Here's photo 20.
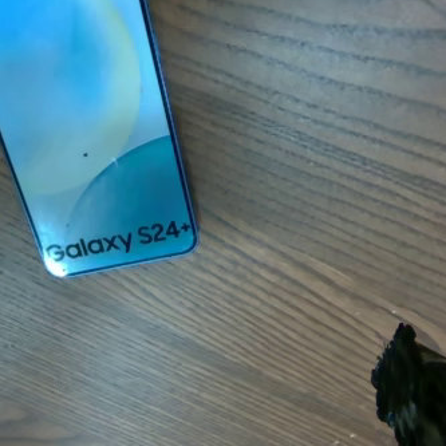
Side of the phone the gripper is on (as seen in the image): right
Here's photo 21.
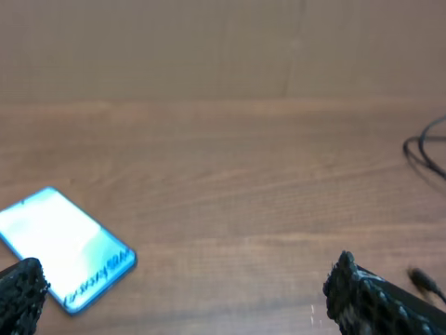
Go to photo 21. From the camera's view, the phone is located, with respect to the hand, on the left.
